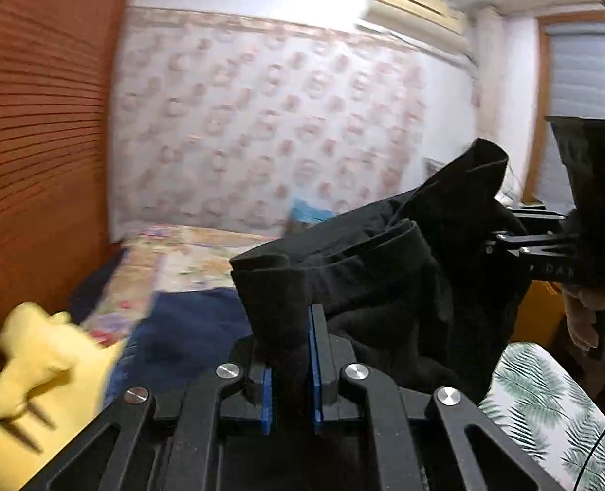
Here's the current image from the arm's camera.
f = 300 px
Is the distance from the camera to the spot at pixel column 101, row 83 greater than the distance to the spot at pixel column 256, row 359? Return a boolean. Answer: true
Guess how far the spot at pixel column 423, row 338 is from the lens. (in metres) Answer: 0.17
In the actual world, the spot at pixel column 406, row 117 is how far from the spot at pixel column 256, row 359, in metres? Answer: 2.25
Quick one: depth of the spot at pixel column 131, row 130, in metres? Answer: 1.64
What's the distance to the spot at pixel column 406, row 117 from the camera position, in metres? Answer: 1.97
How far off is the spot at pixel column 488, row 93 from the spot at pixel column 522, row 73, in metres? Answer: 0.35
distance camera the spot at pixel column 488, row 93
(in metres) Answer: 1.75
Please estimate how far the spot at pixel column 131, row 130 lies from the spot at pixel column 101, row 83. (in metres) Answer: 0.99
